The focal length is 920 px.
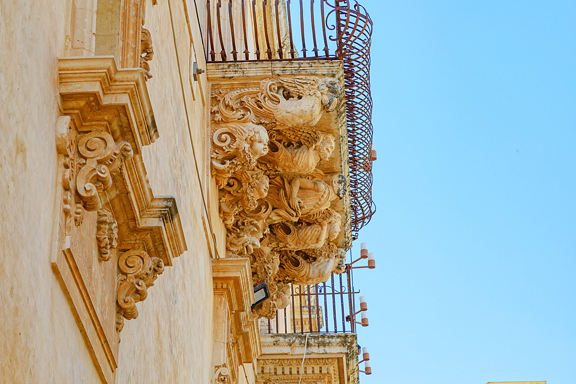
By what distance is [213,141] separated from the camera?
750 centimetres

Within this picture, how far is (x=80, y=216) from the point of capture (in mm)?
3225

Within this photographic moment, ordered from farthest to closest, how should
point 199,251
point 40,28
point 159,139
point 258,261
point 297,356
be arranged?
point 297,356 → point 258,261 → point 199,251 → point 159,139 → point 40,28

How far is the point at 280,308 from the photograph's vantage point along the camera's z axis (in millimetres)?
10016

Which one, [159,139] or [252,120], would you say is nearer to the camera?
[159,139]

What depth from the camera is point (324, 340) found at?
490 inches

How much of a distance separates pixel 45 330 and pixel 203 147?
14.5ft

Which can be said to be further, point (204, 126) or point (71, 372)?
point (204, 126)

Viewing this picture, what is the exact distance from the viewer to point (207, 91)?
25.2ft

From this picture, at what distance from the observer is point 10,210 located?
267 centimetres

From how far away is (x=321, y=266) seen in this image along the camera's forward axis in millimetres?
10094

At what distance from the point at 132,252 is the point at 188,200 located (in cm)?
236

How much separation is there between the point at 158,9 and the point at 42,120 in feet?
7.88

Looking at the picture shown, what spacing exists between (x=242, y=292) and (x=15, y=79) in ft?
17.0

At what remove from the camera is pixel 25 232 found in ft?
9.16

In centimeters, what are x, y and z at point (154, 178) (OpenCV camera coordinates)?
(-69, -7, 479)

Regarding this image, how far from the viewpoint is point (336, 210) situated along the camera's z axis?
966 cm

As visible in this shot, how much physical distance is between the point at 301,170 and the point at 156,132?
4892 mm

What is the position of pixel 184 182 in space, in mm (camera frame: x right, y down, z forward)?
(-679, -64, 6027)

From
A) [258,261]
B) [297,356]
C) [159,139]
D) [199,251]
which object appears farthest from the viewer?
[297,356]

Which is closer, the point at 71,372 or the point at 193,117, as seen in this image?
the point at 71,372

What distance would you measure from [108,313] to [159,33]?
2153mm

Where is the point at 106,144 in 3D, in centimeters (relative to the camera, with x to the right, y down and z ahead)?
(-65, -17, 328)
